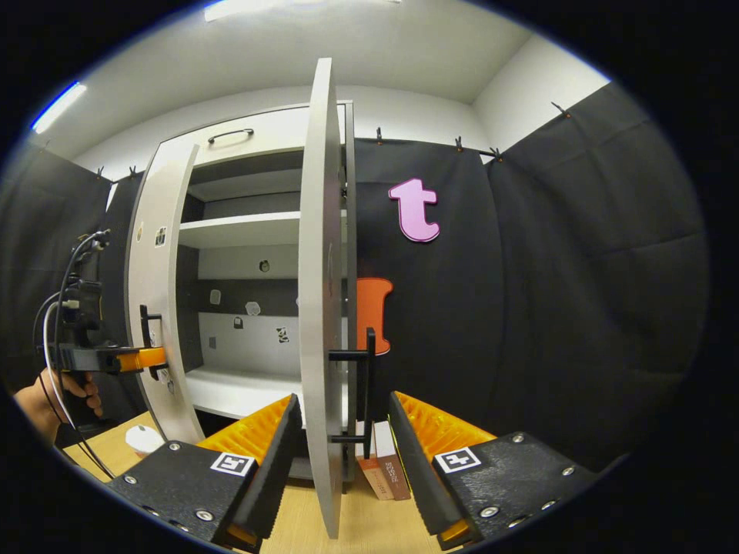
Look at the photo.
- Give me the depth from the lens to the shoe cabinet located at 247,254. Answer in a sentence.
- The shoe cabinet located at 247,254 sits 64.1 centimetres from the camera.
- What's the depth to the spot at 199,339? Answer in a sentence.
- Seen from the camera, the spot at 199,339 lies at a depth of 61.0 centimetres.
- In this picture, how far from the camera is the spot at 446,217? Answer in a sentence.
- From the viewpoint of this photo, the spot at 446,217 is 91.5 centimetres away.
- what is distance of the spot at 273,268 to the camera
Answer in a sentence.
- The estimated depth of the spot at 273,268 from the camera is 64.9 centimetres.
